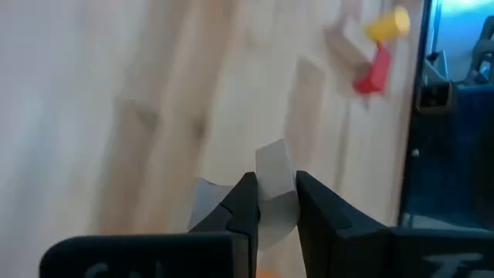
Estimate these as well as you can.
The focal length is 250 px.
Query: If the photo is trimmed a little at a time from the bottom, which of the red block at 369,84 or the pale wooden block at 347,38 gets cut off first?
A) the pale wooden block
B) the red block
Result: B
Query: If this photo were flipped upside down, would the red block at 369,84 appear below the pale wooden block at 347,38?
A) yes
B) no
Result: B
